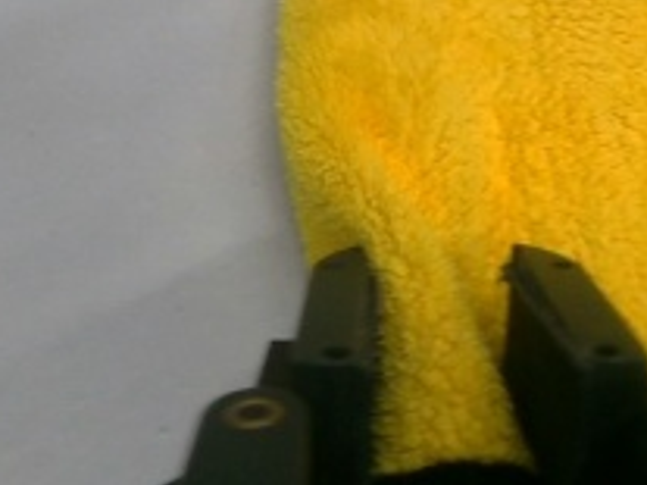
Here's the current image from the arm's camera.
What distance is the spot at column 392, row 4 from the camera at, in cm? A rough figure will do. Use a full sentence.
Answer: The depth of the spot at column 392, row 4 is 12 cm.
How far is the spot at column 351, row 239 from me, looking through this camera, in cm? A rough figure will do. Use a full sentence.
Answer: The spot at column 351, row 239 has a depth from the camera of 10 cm.
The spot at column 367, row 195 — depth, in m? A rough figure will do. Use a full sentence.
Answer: The spot at column 367, row 195 lies at roughly 0.10 m from the camera.
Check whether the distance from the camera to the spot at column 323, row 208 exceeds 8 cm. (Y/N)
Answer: Y
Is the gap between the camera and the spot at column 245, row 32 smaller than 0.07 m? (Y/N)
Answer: N
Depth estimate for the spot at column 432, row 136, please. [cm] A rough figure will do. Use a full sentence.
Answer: The distance from the camera to the spot at column 432, row 136 is 11 cm.
